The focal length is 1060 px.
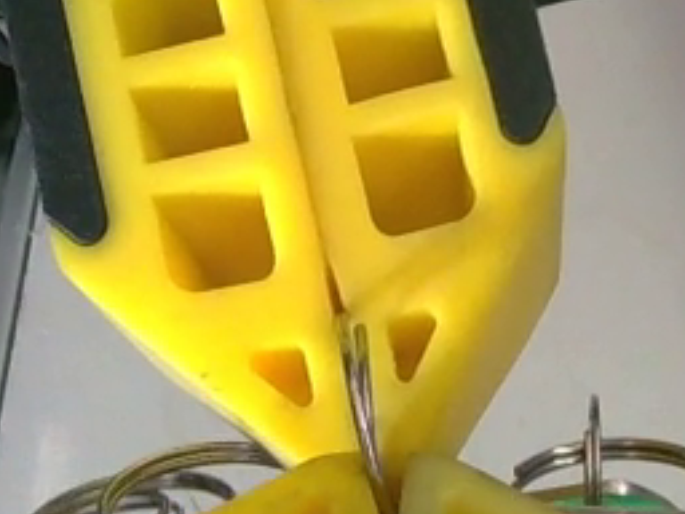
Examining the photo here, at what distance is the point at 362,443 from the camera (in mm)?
96

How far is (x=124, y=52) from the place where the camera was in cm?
10.4

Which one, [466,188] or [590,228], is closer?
[466,188]

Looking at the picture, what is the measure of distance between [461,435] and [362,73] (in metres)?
0.037

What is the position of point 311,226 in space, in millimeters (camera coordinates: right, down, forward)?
(-3, -3, 99)

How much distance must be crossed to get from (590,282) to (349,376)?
10.90 inches

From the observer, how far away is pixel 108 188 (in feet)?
0.332

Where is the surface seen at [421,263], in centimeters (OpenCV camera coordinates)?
(0.7, 0.0, 9.8)

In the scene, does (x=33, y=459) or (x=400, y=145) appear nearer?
(x=400, y=145)

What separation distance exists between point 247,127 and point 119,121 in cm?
1.3

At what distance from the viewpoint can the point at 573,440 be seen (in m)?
0.331

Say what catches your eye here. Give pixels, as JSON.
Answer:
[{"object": "green key", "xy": [608, 501]}]

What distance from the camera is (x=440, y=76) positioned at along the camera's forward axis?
10.6cm

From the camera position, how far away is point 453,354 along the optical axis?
9.8 cm

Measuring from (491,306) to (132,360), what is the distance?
272 mm

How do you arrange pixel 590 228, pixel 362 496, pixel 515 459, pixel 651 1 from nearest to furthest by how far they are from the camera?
pixel 362 496
pixel 515 459
pixel 590 228
pixel 651 1

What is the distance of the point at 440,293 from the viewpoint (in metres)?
0.098

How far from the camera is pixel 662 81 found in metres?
0.407
